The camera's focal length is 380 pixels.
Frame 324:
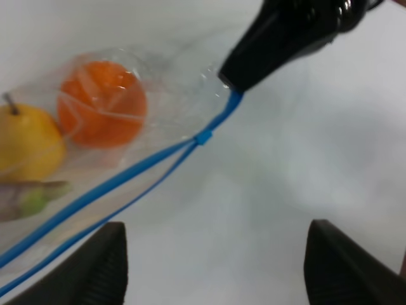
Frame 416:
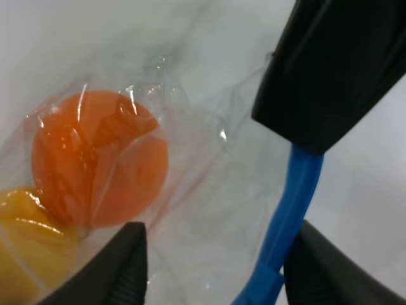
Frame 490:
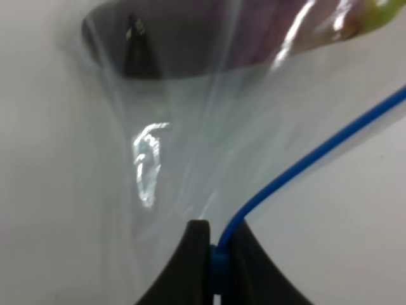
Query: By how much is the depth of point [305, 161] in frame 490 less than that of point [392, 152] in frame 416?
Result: 5.7 centimetres
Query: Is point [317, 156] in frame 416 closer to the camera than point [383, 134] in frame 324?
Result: yes
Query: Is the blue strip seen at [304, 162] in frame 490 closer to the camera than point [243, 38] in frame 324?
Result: yes
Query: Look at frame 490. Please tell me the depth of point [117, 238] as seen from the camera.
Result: 19.8 centimetres
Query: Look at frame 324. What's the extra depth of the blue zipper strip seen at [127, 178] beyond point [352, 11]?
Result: 10.0 centimetres
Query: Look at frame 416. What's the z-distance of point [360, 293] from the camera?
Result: 8.1 centimetres
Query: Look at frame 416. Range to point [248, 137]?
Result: 23.0 centimetres
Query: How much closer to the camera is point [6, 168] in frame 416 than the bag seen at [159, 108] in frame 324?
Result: 13.6 centimetres
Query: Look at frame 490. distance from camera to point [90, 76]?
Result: 20.1 centimetres
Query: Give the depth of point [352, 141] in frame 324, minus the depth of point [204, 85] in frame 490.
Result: 20.0 centimetres
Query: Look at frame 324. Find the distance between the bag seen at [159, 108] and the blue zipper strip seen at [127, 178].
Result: 7.8 centimetres
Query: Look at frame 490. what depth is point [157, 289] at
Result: 8.3 centimetres
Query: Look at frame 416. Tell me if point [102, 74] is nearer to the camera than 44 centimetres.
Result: yes
